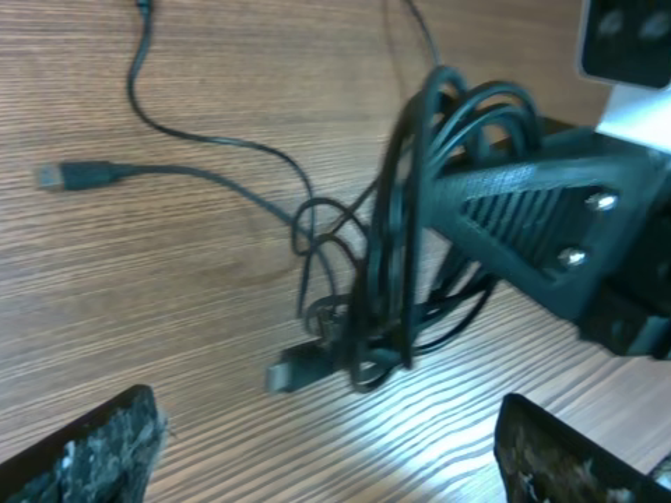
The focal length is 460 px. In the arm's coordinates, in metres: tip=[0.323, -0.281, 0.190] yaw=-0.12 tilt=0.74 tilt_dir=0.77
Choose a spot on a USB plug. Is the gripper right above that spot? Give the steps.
USB plug: pixel (69, 176)
Going straight down, the gripper lands at: (162, 336)
Gap right in the image: about -0.054 m
Gap up in the image: about 0.088 m
Image right, in the arm's axes = (cos(yaw), sin(yaw)) = (cos(-0.12), sin(-0.12)) = (0.993, -0.120)
Image up, in the arm's axes = (-sin(yaw), cos(yaw)) = (0.120, 0.993)
Move = gap right * image right + gap up * image up = -0.054 * (0.993, -0.120) + 0.088 * (0.120, 0.993) = (-0.043, 0.094) m
Goal = tip + move = (0.323, -0.281) + (-0.043, 0.094) = (0.280, -0.187) m
Distance to move = sqrt((-0.043)^2 + 0.094^2) = 0.103 m
Lined up (within 0.02 m)? 0.103 >= 0.02, so no
